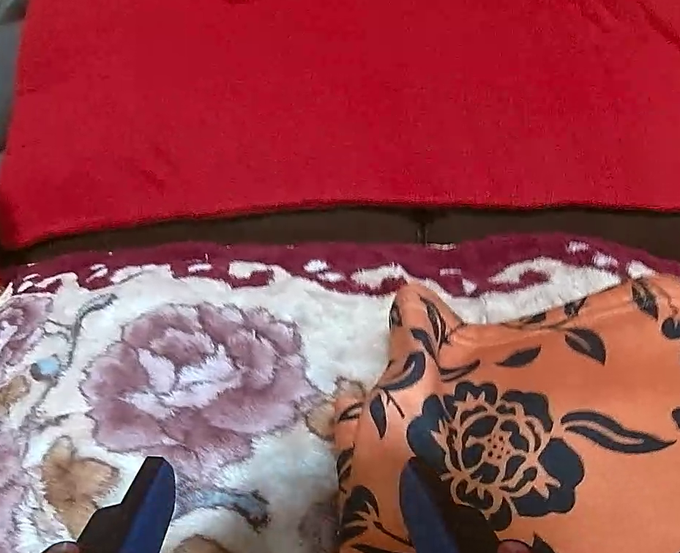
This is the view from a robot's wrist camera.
**The spot at (569, 322) — depth? In centimeters, please. A rough figure will do. Just the number.**
21

**Is it the spot at (552, 417) or the spot at (176, 231) that's farther from the camera?**
spot at (176, 231)

**Measure the spot at (176, 231) to the spot at (522, 425), straight line. In centimeters, please. A rough figure will do. Just the number.**
37

**For the spot at (522, 425) and the spot at (636, 136), which is farther from the camera?**
spot at (636, 136)

**Can you estimate how far the spot at (552, 417) is from the spot at (173, 53)? In centimeters, please. A rough figure will do. Just the number.**
49

